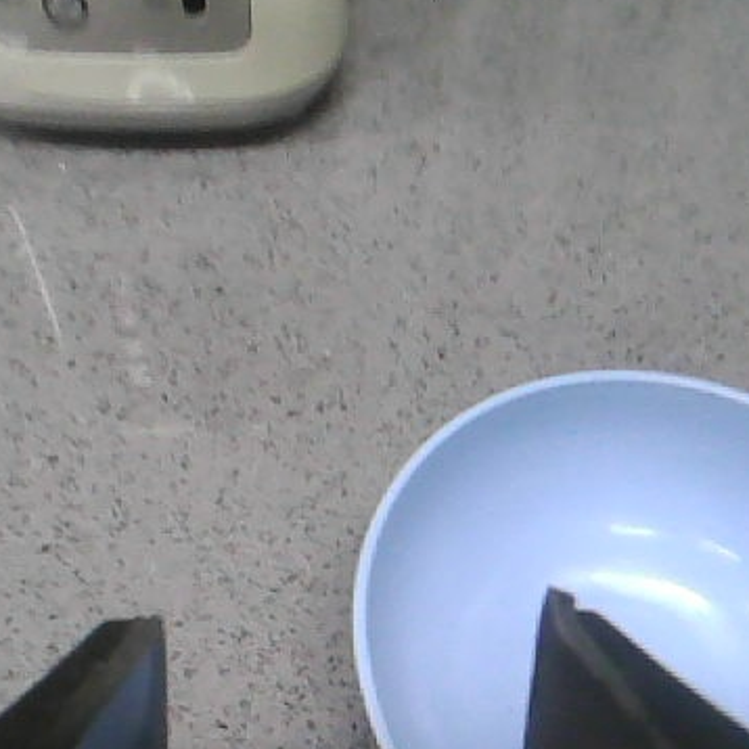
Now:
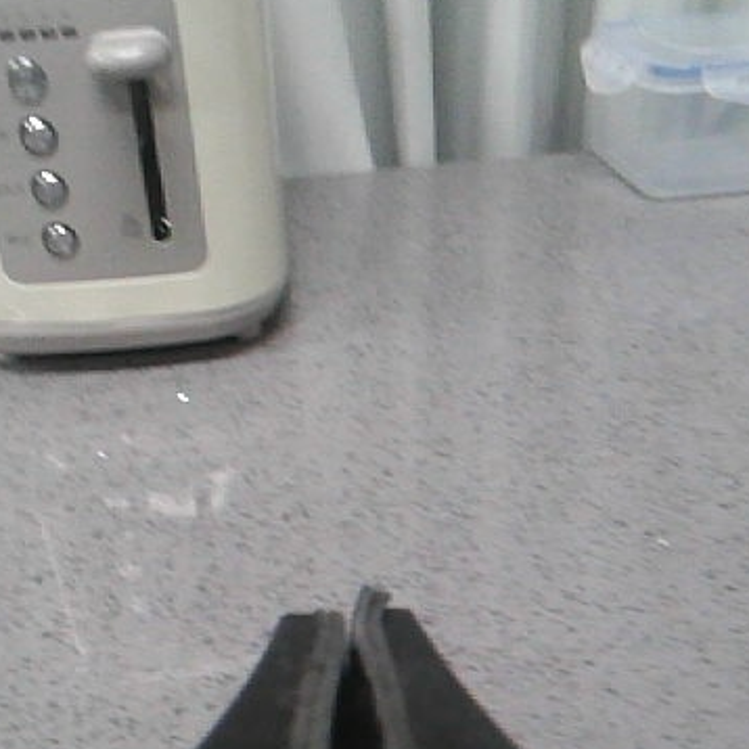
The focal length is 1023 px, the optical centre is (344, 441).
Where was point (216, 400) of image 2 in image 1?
[247, 215]
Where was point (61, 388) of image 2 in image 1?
[63, 171]
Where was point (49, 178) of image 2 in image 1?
out of view
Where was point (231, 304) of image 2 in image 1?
[272, 92]
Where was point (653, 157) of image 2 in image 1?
out of view
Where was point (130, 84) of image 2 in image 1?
out of view
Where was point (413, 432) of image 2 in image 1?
[477, 295]
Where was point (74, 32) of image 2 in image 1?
out of view
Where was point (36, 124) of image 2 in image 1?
out of view
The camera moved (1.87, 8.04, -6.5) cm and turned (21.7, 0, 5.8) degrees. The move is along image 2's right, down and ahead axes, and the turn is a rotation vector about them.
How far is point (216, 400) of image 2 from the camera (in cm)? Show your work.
In image 1: (247, 215)
Lens distortion: small
With the camera's turn undone = (247, 215) rotated by (-21.7, 0, -5.8) degrees = (245, 618)
Parallax in y = 618 − 400 = 218 px
Pixels from centre = 618 − 441 = 177 px
Depth = (focal length × move down − pixels from centre × move ahead) ÷ parallax = (1023 × 8.04 − 177 × (-6.5)) ÷ 218 = (8224.92 − (-1150.5)) ÷ 218 = 9375.42 ÷ 218 = 43.0 cm
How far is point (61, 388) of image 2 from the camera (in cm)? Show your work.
In image 1: (63, 171)
Lens distortion: small
With the camera's turn undone = (63, 171) rotated by (-21.7, 0, -5.8) degrees = (63, 594)
Parallax in y = 594 − 388 = 206 px
Pixels from centre = 594 − 441 = 153 px
Depth = (focal length × move down − pixels from centre × move ahead) ÷ parallax = (1023 × 8.04 − 153 × (-6.5)) ÷ 206 = (8224.92 − (-994.5)) ÷ 206 = 9219.42 ÷ 206 = 44.8 cm
